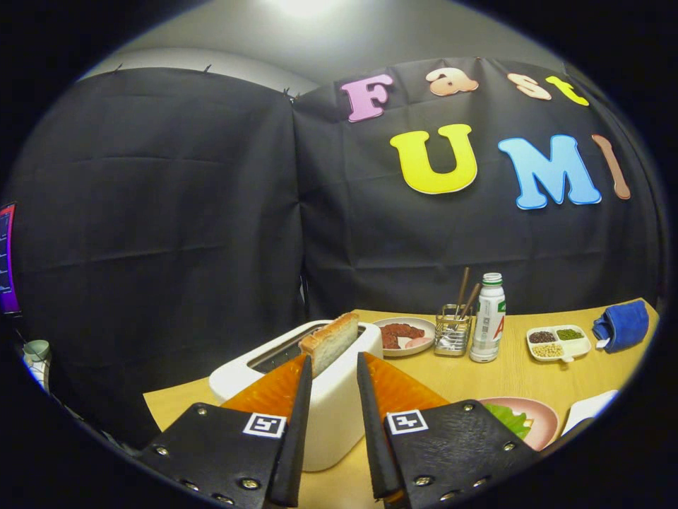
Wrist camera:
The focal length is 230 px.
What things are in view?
There is a toaster, bread, a bottle, plates of food, a wire holder, a divided tray, a blue cloth item and colourful letters.
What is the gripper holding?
It doesn't appear to be holding anything; its jaws are open near a slice of bread in the toaster.
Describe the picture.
A fisheye view shows a gripper in front of a white toaster with bread on a wooden table, with food items around it and colourful letters on a black curtain behind.
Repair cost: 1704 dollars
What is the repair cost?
1704 dollars
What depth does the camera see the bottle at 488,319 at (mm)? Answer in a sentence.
The bottle at 488,319 appears at a camera distance of 355 millimeters.
